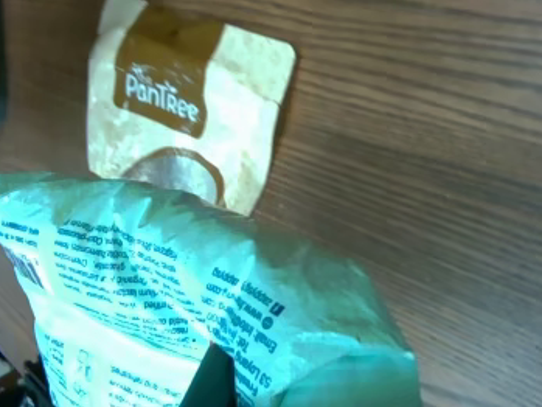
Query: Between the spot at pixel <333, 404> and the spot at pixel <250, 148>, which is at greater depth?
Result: The spot at pixel <250, 148>.
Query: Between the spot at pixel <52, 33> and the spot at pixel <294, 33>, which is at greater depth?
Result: The spot at pixel <52, 33>.
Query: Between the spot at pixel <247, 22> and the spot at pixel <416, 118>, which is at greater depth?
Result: The spot at pixel <247, 22>.
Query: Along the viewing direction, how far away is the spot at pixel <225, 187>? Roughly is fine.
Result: Roughly 275 millimetres.
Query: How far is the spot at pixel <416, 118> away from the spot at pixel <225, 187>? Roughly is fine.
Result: Roughly 114 millimetres.
